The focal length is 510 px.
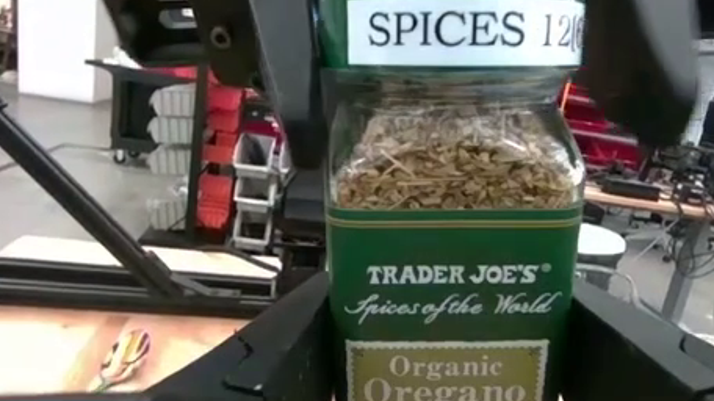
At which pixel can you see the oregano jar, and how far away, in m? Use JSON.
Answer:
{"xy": [453, 234], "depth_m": 0.078}

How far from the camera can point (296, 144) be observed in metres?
0.08

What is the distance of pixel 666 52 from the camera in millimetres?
78

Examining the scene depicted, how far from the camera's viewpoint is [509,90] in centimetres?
7.6

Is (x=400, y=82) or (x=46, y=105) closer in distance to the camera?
(x=400, y=82)

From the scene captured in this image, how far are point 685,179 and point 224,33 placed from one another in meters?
2.96

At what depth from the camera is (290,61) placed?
0.270 feet

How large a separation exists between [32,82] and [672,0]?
567.0 cm

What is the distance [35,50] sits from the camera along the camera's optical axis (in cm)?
469.4

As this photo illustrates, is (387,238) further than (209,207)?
No

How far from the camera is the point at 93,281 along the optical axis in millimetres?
567

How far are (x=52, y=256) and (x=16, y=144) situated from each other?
0.613 feet

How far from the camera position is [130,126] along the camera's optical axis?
3710 millimetres

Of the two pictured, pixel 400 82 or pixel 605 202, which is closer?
pixel 400 82

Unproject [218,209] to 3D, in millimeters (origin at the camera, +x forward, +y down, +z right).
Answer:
(2583, 44, -688)

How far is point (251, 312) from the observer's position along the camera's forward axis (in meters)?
0.57

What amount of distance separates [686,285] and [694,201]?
1.856 ft

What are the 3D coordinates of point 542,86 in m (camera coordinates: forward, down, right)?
(0.076, -0.018, 0.029)
